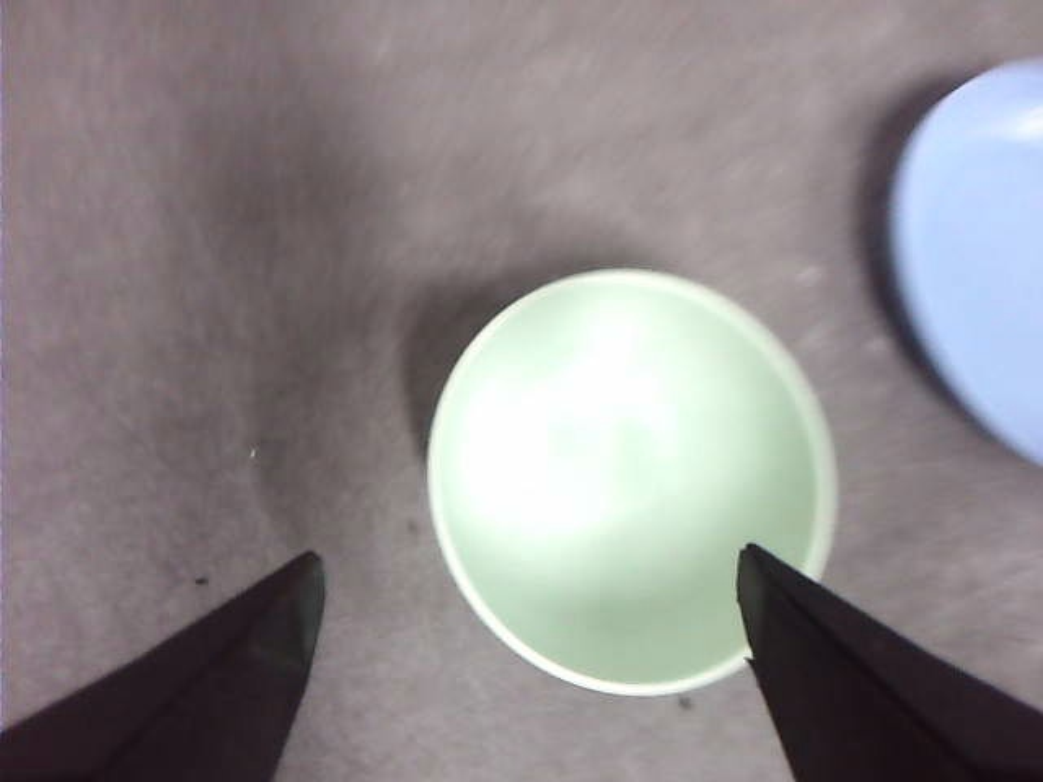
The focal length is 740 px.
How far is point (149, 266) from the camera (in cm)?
27.4
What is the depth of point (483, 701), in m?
0.27
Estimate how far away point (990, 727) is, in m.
0.07
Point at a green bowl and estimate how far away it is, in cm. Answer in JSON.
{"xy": [628, 432], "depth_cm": 29.3}
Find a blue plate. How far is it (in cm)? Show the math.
Location: (968, 188)
Edges: (967, 83), (967, 408)
Size in the image = 408 - 83 = 325 px
Real size ~ 14.9 cm
Depth = focal length * real size / size in the image = 740 * 14.9 / 325 = 33.9 cm
